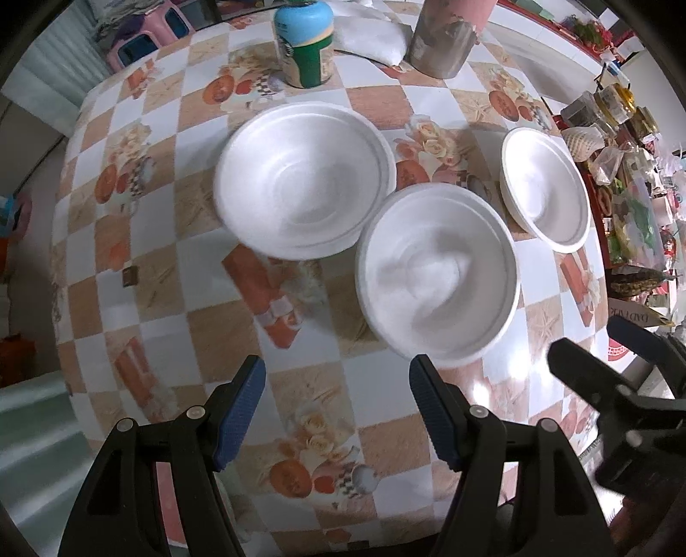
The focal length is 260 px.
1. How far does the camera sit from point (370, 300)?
162 millimetres.
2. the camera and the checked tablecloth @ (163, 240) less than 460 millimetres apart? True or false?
True.
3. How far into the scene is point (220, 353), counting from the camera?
203 millimetres.
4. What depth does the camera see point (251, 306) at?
205 millimetres.
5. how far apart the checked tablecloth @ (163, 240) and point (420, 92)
305 millimetres.
